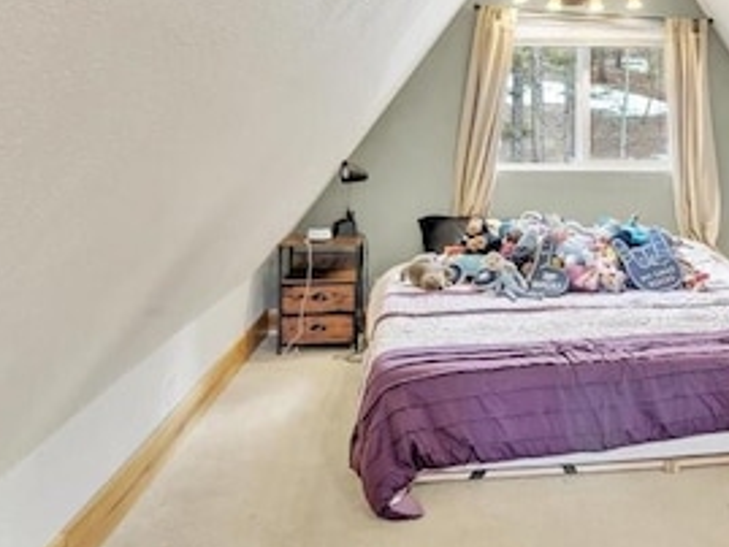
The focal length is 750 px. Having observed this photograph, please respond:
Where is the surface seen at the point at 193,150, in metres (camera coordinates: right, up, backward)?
(-0.27, 0.21, -1.36)

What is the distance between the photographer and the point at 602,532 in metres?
2.26

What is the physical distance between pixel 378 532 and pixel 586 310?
1.27 meters

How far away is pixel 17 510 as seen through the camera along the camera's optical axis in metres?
2.06

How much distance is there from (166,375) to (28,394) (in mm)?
1592

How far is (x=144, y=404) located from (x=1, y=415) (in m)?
1.43

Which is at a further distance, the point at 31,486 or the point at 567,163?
the point at 567,163

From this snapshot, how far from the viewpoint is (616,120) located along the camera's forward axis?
191 inches

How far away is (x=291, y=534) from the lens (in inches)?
96.4

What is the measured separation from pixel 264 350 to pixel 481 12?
7.78 feet

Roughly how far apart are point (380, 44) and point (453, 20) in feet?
8.41

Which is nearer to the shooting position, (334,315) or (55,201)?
(55,201)

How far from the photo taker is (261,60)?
4.35 feet

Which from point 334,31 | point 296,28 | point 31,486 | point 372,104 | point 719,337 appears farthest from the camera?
point 372,104

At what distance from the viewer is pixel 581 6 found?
4.50 meters

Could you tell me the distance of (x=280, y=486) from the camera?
278cm

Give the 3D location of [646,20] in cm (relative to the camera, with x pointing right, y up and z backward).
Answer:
(184, 167, -455)

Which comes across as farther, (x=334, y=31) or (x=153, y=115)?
(x=334, y=31)

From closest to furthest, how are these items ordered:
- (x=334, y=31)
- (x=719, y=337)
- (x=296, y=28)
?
(x=296, y=28) → (x=334, y=31) → (x=719, y=337)

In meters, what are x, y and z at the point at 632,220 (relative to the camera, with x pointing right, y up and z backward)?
(1.64, 0.31, -4.40)

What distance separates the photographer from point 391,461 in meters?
2.48

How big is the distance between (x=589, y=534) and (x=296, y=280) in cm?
256

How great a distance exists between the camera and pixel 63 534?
2.28m
